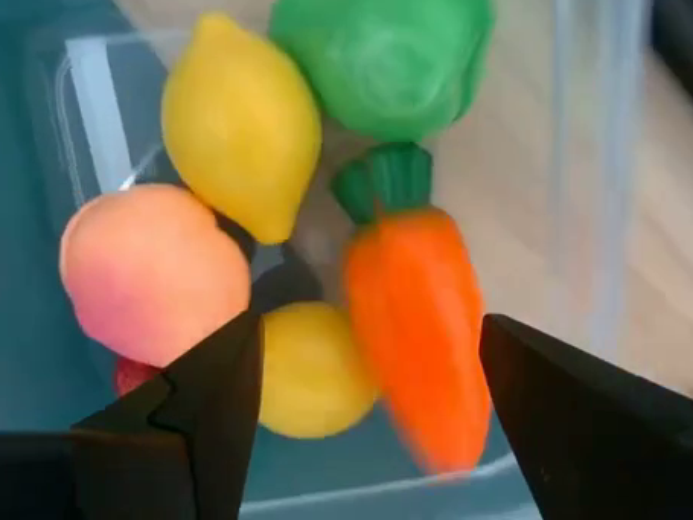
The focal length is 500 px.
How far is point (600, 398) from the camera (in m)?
0.071
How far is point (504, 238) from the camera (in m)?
0.182
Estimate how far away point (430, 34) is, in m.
0.116
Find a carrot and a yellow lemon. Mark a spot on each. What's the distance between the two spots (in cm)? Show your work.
Carrot: at (410, 278), depth: about 13.5 cm
Yellow lemon: at (241, 121), depth: about 12.2 cm
Gap in the image plane: about 5.9 cm
Depth gap = 13.5 - 12.2 = 1.3 cm
Straight-line distance = sqrt(gap in the image plane^2 + depth gap^2) = sqrt(5.9^2 + 1.3^2) = 6.0 cm
